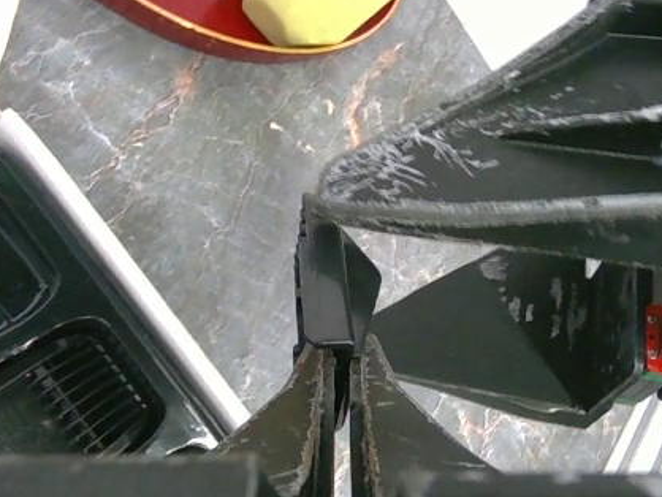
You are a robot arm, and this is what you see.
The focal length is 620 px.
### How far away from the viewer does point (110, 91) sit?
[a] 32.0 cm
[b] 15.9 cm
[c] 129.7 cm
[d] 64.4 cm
a

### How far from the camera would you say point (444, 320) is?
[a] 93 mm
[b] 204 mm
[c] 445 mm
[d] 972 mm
b

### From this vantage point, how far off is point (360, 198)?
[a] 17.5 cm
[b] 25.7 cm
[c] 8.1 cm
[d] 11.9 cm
d

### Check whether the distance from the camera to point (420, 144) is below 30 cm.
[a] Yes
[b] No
a

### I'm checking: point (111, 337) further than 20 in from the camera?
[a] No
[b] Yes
a

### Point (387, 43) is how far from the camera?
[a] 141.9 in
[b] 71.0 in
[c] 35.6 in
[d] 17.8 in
d

